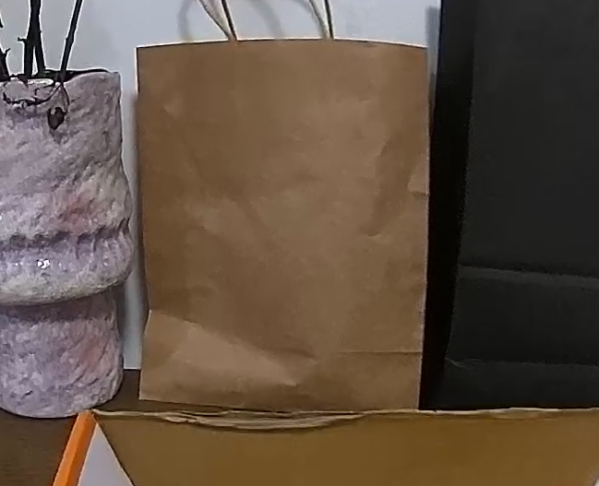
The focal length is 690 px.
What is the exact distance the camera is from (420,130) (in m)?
0.48

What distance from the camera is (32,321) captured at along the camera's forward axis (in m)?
0.45

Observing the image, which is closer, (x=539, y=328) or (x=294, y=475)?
(x=294, y=475)

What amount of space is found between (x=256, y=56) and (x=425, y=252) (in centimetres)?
18.0

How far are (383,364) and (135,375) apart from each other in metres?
0.20

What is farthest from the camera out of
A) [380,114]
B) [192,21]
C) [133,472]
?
[192,21]

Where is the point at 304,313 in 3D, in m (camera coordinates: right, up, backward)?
(0.003, -0.049, -0.483)

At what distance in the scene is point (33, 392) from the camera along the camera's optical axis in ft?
1.49

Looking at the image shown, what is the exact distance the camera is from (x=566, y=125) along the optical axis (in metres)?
0.43

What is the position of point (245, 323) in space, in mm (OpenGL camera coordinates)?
(-38, -58, -493)

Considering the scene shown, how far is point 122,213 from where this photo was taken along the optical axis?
466mm

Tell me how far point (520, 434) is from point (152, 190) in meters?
0.30

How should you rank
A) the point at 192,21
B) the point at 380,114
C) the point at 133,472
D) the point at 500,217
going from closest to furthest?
1. the point at 133,472
2. the point at 500,217
3. the point at 380,114
4. the point at 192,21

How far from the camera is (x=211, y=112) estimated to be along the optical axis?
478mm

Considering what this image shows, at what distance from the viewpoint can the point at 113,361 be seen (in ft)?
1.62

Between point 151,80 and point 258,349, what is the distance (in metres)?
0.21

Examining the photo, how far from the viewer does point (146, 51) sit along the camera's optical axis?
480 millimetres

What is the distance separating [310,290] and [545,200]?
17.3cm

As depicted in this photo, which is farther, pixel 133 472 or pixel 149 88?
pixel 149 88

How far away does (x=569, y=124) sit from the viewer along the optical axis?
426mm

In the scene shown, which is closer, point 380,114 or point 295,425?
point 295,425

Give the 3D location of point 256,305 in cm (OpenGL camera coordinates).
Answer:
(-3.1, -4.5, -48.9)

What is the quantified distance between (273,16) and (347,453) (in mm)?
325
